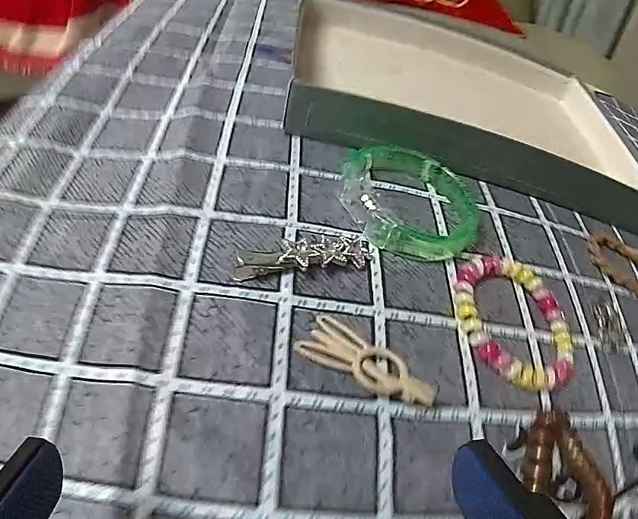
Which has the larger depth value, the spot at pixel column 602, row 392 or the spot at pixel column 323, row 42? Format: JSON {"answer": "spot at pixel column 323, row 42"}
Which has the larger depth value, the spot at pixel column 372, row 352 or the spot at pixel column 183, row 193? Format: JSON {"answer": "spot at pixel column 183, row 193"}
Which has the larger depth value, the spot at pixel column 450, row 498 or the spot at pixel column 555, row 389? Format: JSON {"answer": "spot at pixel column 555, row 389"}
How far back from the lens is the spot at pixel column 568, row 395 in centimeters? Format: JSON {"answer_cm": 19.0}
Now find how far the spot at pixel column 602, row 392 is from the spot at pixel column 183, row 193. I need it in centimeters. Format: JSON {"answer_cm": 22.8}
